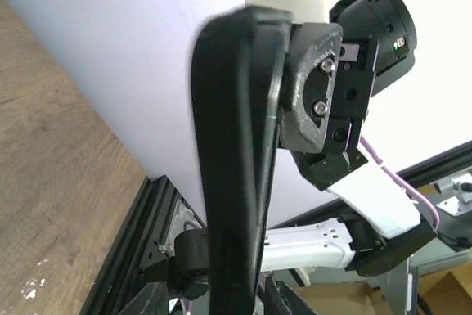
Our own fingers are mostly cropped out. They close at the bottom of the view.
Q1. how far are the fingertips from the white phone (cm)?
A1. It measures 16.5 centimetres.

